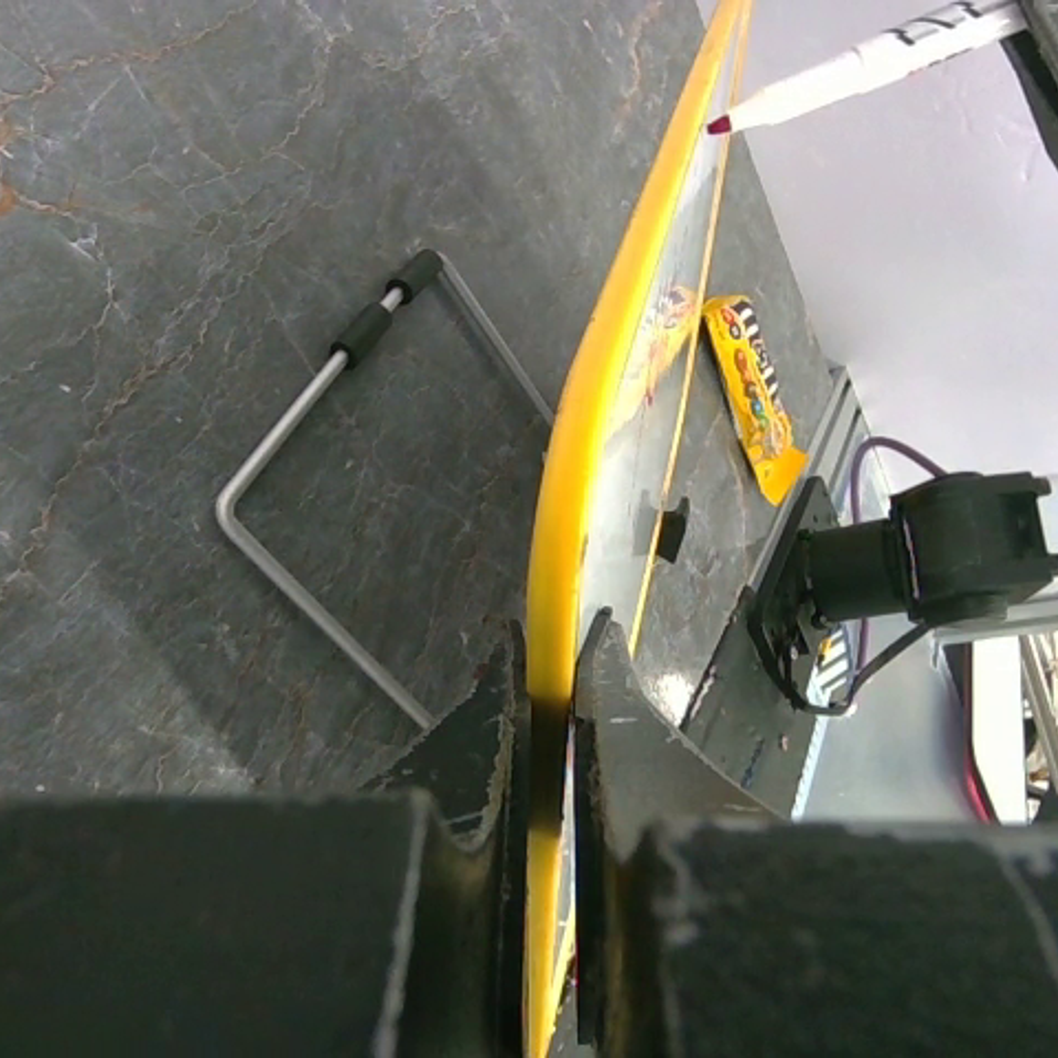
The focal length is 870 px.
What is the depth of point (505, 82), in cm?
40.5
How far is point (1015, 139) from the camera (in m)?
0.67
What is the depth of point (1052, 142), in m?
0.22
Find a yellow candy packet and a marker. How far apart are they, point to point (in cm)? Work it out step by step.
Yellow candy packet: pixel (746, 373), depth ~ 54.6 cm
Marker: pixel (953, 31), depth ~ 17.7 cm
Offset across the image ~ 3.3 cm
Depth offset = 54.6 - 17.7 = 36.9 cm
Distance = sqrt(offset across the image**2 + depth offset**2) = sqrt(3.3**2 + 36.9**2) = 37.0 cm
